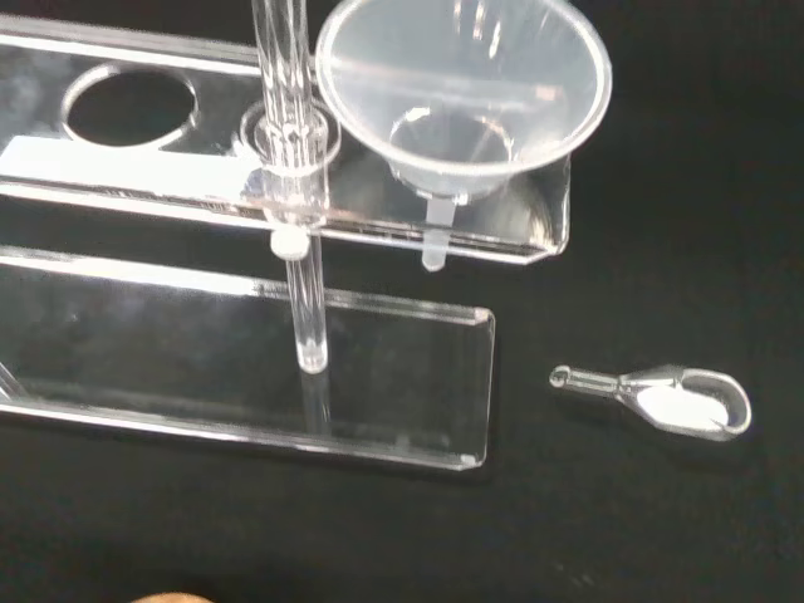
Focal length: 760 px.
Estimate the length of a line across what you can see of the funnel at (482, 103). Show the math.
Real size ≈ 8.3 cm
Opposite edges: (328, 103), (607, 103)
Size in the image = 607 - 328 = 279 px
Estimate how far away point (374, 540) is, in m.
0.380
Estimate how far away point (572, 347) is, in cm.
44.5
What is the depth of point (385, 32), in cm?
25.9
